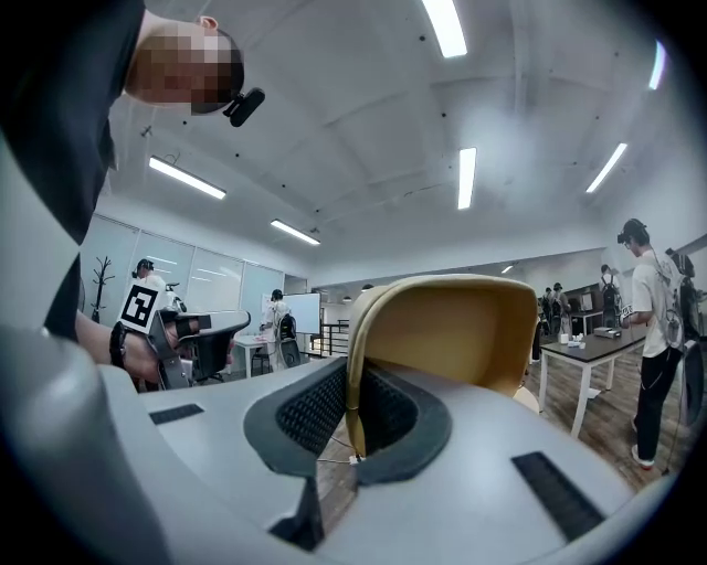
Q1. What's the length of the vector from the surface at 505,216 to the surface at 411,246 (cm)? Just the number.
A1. 241.0

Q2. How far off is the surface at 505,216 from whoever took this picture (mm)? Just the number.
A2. 2975

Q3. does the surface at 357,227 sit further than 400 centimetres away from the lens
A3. yep

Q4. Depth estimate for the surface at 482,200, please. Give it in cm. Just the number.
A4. 309.5

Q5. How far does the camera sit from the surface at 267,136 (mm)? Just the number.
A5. 2020

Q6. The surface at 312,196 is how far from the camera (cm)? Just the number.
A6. 353.7

